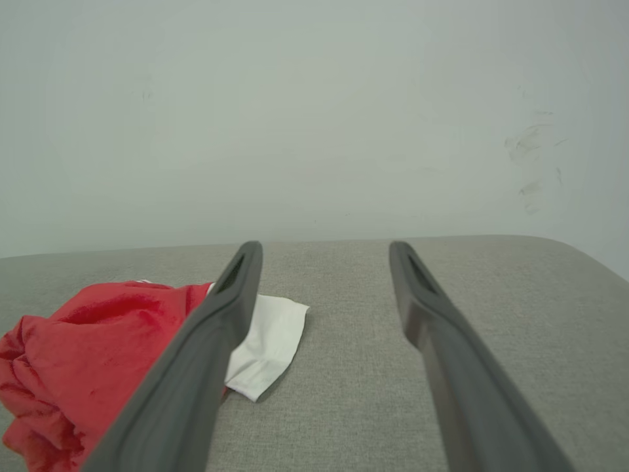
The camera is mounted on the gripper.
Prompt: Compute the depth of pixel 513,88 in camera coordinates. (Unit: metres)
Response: 0.568 metres

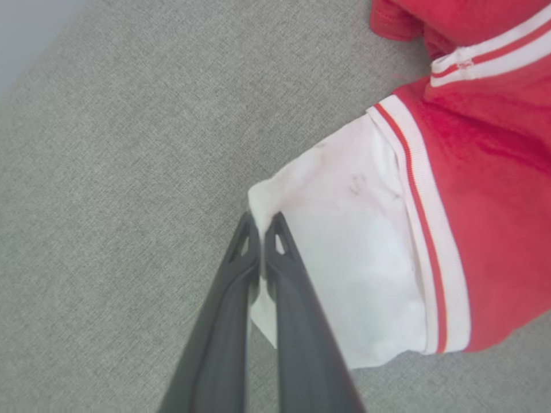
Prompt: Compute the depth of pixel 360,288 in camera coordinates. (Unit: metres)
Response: 0.139 metres

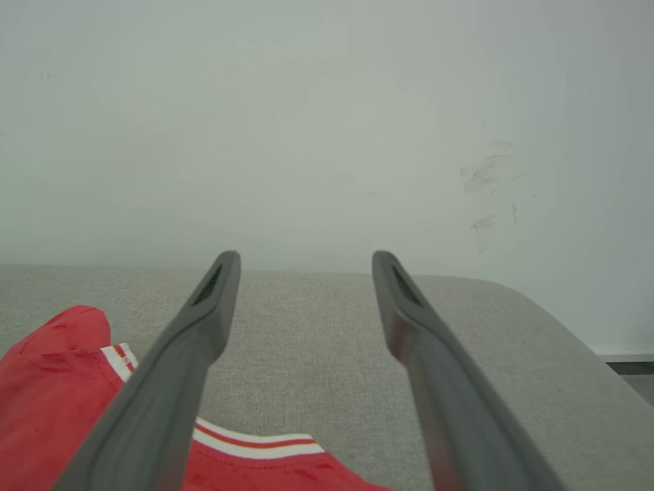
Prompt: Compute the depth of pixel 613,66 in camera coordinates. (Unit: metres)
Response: 0.547 metres

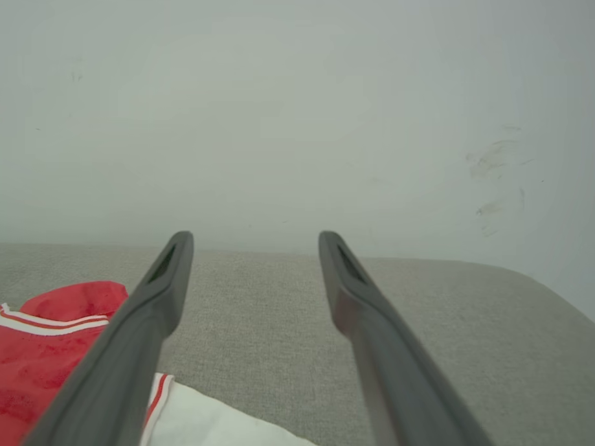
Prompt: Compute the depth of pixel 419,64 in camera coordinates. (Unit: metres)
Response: 0.537 metres

